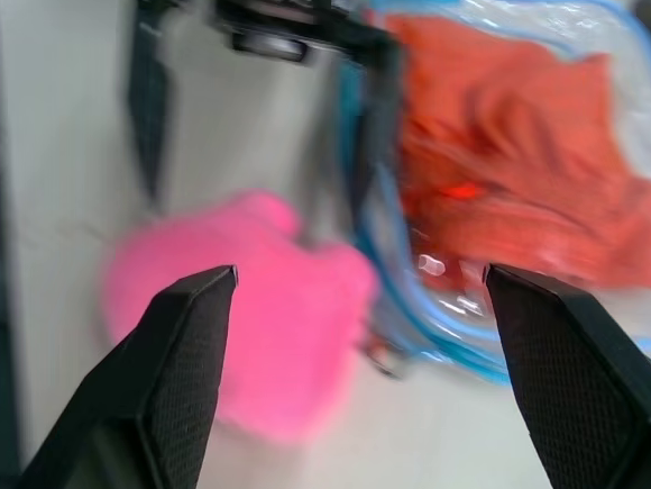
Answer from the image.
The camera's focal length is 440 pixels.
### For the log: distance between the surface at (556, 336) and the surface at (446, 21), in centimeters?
Somewhere around 25.6 cm.

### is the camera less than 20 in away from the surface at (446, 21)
yep

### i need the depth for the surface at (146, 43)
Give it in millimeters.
It's about 159 mm away.

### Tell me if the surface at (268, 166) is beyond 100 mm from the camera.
yep

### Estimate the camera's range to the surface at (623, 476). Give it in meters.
About 0.059 m.

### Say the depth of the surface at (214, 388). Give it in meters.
Roughly 0.085 m from the viewpoint.

